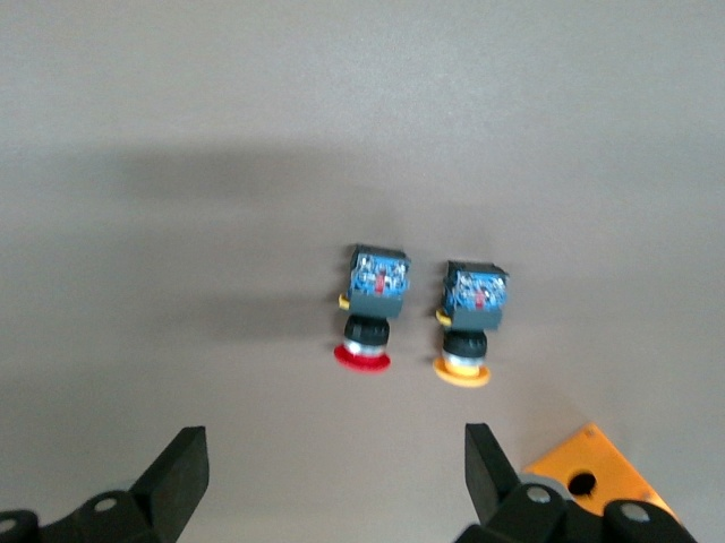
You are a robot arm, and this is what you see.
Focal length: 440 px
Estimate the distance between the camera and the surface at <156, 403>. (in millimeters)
Seen from the camera, the surface at <156, 403> lies at a depth of 308 mm.

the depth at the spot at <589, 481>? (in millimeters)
Measured from the camera, the spot at <589, 481> is 307 mm away.

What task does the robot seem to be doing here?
It seems to be reaching for one of the small switch-like parts lying on the flat surface, perhaps to pick it up.

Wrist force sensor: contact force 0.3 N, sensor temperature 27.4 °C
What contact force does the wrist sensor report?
The wrist sensor reports a contact force of 0.3 N.

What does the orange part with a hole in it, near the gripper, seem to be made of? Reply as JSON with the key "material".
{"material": "plastic"}

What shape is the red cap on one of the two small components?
The red cap is round, like a disc.

